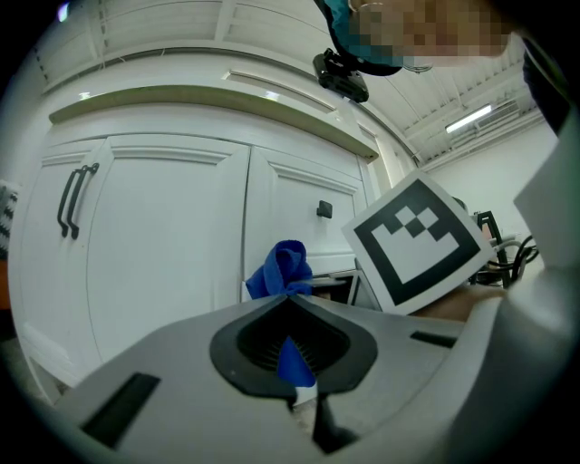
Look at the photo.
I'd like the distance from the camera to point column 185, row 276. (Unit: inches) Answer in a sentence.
The camera sees point column 185, row 276 at a depth of 5.9 in.

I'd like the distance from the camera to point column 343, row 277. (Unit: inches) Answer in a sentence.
The camera sees point column 343, row 277 at a depth of 3.5 in.

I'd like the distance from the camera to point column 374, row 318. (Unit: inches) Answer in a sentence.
The camera sees point column 374, row 318 at a depth of 2.5 in.

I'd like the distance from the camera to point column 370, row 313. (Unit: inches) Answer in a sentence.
The camera sees point column 370, row 313 at a depth of 2.6 in.

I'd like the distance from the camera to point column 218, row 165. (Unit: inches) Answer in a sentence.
The camera sees point column 218, row 165 at a depth of 7.5 in.

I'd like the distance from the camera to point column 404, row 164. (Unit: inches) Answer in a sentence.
The camera sees point column 404, row 164 at a depth of 91.3 in.

